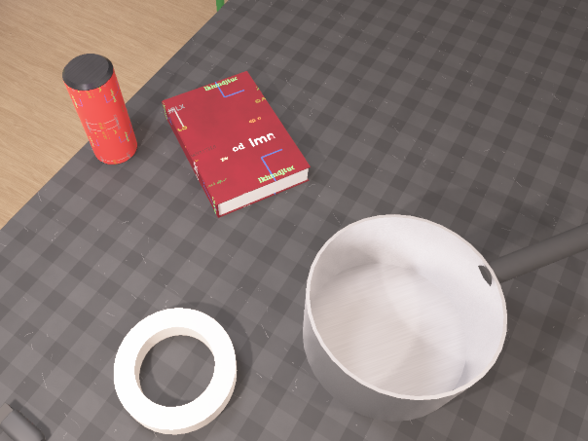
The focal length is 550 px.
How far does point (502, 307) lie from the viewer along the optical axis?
48.1 cm

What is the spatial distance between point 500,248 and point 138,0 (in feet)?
6.259

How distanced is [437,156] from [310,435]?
14.32 inches

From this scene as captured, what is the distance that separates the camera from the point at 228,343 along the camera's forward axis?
1.719ft

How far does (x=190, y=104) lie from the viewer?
2.210 ft

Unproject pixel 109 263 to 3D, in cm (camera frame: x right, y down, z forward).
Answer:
(-20.2, 4.7, 58.7)

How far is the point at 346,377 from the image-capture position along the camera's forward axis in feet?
1.483

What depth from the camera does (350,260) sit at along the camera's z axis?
0.579 metres

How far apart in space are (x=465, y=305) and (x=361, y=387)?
0.163 meters

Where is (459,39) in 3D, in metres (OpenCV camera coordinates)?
(0.232, -0.256, 0.793)

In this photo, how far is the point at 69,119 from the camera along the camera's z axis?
1771mm

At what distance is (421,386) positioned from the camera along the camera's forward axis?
533mm

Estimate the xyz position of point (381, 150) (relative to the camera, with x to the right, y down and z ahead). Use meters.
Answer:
(0.107, -0.086, 0.684)

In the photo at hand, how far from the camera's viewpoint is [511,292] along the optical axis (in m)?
0.593

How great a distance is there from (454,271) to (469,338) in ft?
0.220

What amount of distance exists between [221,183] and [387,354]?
25.5cm

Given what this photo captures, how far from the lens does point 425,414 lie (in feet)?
1.677

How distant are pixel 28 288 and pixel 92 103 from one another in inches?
8.21
